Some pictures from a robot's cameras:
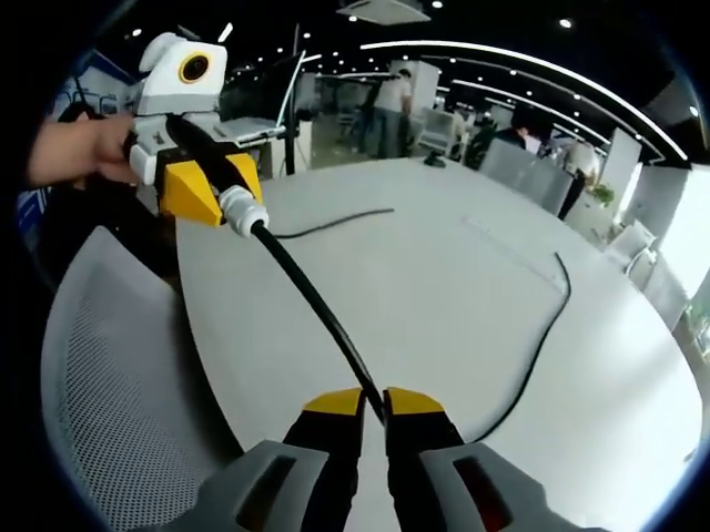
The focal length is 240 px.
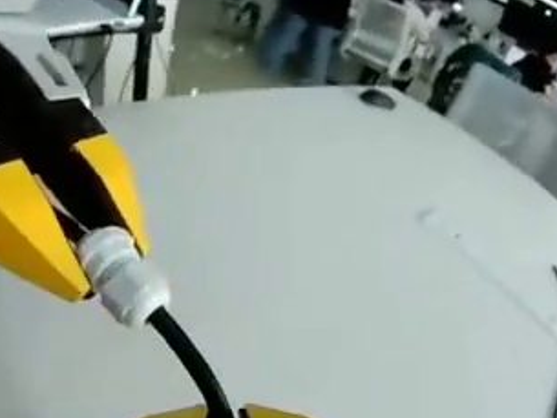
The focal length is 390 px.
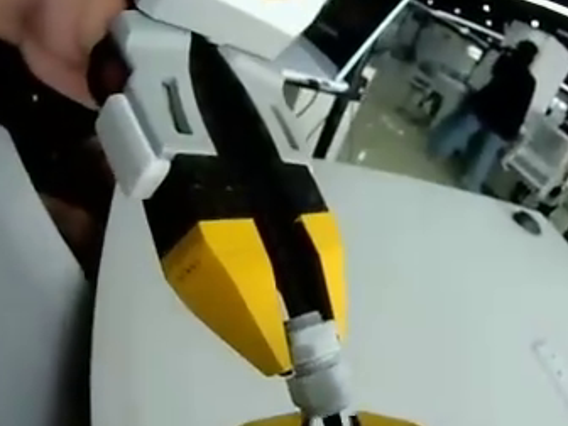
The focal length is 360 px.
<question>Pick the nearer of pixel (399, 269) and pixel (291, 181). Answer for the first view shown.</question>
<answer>Pixel (399, 269).</answer>
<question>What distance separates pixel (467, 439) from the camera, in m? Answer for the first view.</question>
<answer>About 0.180 m.</answer>
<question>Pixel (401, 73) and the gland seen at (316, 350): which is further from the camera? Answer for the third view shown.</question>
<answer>Pixel (401, 73).</answer>
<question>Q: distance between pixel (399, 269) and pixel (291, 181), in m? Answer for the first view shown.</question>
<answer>About 0.432 m.</answer>
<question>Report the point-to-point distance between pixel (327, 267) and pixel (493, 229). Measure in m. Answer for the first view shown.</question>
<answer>About 0.428 m.</answer>
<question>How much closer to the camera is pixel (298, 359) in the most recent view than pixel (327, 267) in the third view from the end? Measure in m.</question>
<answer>0.250 m.</answer>
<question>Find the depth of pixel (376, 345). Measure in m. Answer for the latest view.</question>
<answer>About 0.352 m.</answer>
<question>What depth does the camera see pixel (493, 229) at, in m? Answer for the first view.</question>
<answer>About 0.522 m.</answer>
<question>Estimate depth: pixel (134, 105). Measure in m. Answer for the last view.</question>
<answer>About 0.097 m.</answer>
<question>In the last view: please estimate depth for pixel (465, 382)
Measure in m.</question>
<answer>About 0.338 m.</answer>
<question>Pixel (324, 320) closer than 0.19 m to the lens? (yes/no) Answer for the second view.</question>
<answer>No.</answer>
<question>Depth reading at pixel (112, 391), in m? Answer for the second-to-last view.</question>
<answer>About 0.237 m.</answer>
